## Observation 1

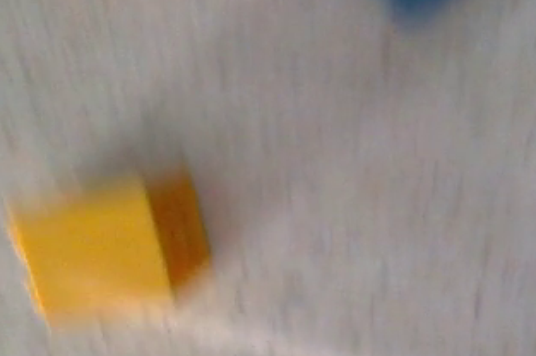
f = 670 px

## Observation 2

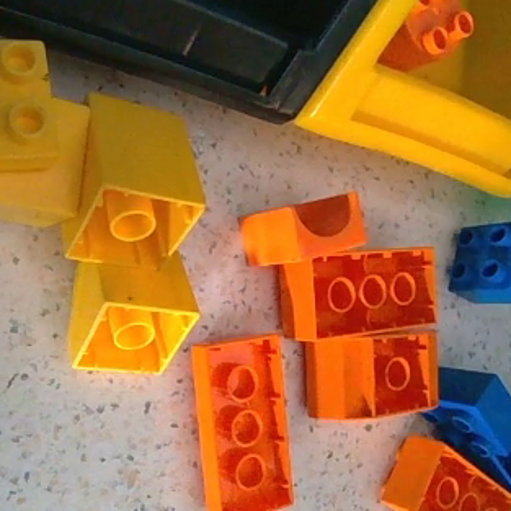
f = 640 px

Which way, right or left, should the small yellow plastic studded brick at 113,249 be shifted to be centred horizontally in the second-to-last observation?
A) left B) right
B
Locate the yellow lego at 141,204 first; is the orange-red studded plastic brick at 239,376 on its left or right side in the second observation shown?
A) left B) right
B
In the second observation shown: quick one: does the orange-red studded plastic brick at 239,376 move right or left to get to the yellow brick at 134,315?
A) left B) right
A
